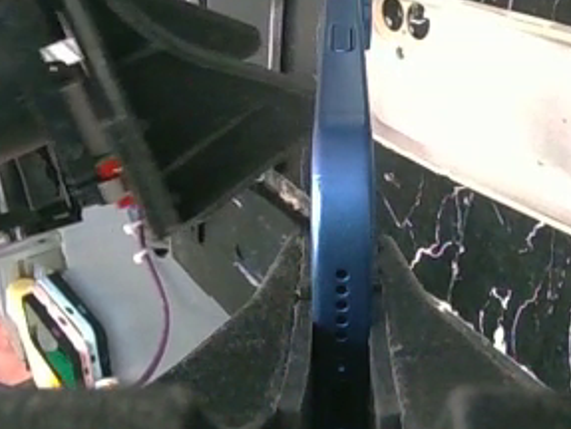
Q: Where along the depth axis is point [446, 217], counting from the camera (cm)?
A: Approximately 36 centimetres
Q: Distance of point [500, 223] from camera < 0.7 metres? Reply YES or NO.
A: YES
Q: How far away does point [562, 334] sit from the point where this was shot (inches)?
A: Approximately 13 inches
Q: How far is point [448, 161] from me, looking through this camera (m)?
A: Approximately 0.35 metres
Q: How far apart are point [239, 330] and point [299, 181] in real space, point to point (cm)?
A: Approximately 37 centimetres
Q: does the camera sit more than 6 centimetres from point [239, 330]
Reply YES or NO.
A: YES
